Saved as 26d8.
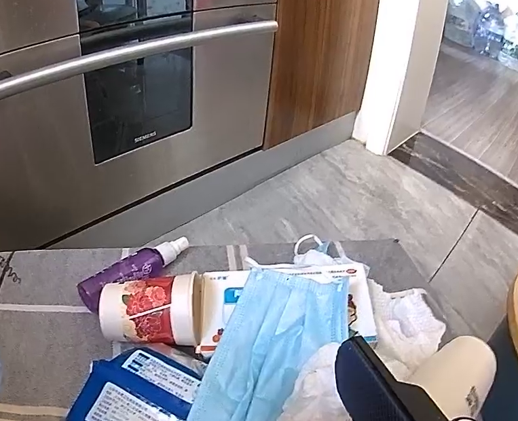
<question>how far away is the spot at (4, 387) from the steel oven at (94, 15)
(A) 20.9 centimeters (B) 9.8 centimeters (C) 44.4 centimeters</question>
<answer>(C) 44.4 centimeters</answer>
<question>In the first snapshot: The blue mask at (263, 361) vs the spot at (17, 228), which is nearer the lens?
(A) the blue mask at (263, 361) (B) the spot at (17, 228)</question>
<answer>(A) the blue mask at (263, 361)</answer>
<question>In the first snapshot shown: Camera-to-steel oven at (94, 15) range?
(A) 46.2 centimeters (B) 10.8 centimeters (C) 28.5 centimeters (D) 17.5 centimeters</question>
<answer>(A) 46.2 centimeters</answer>
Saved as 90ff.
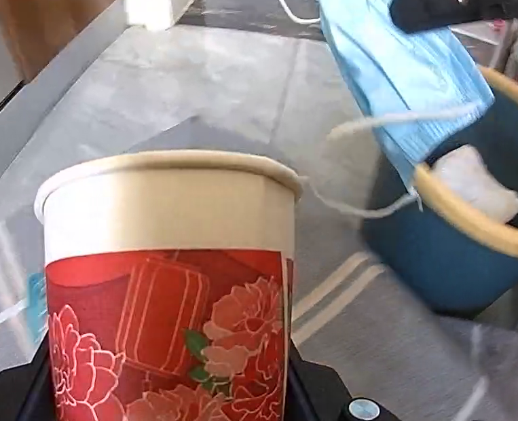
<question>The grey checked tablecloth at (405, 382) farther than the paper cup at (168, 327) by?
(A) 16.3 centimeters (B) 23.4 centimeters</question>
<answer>(A) 16.3 centimeters</answer>
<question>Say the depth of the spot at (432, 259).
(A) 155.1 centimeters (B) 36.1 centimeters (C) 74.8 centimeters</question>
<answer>(B) 36.1 centimeters</answer>
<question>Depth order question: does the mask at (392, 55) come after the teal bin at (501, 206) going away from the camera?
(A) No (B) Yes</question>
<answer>(A) No</answer>
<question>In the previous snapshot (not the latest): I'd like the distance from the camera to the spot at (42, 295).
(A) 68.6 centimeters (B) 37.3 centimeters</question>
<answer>(B) 37.3 centimeters</answer>
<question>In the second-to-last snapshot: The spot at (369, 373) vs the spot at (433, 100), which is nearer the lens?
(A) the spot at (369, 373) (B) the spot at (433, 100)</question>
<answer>(A) the spot at (369, 373)</answer>
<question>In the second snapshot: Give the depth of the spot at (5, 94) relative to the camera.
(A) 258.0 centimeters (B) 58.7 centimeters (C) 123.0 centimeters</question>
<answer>(B) 58.7 centimeters</answer>
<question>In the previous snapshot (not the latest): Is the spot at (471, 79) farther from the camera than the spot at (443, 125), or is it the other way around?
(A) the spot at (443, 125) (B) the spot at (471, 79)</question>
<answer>(B) the spot at (471, 79)</answer>
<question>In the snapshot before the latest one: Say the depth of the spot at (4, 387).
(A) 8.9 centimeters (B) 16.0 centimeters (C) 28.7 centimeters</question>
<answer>(C) 28.7 centimeters</answer>
